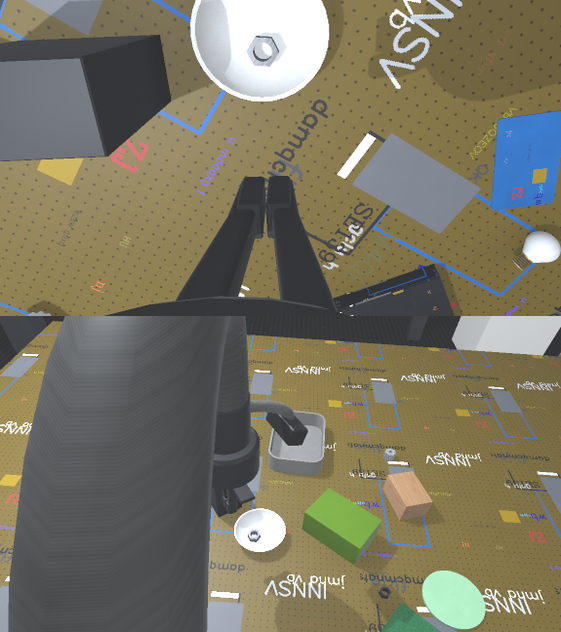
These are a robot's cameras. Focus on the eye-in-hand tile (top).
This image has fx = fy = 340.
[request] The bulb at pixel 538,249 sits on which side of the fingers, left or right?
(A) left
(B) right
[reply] B
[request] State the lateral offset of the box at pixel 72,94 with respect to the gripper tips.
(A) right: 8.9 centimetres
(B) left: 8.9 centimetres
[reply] B
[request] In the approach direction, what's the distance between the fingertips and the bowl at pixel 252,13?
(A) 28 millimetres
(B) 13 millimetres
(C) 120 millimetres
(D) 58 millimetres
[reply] C
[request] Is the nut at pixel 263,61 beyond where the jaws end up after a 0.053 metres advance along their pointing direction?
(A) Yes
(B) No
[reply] A
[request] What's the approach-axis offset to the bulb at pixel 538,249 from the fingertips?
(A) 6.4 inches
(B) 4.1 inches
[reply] B
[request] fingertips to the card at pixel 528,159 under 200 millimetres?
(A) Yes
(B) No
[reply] B
